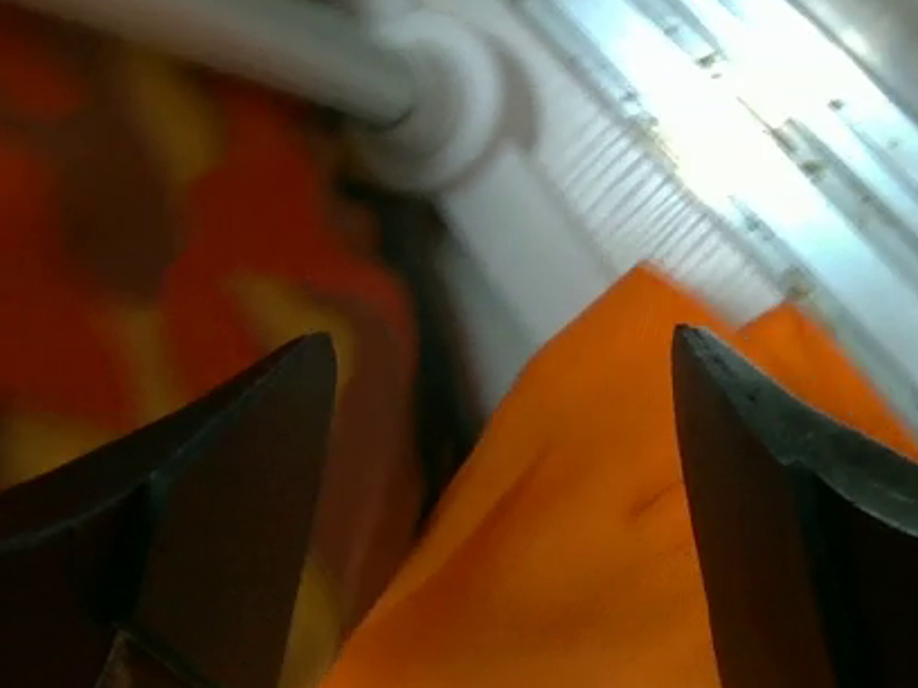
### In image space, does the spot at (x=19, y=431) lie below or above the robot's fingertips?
below

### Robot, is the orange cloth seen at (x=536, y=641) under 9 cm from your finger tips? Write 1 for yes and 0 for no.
0

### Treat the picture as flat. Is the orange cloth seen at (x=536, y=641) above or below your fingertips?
below

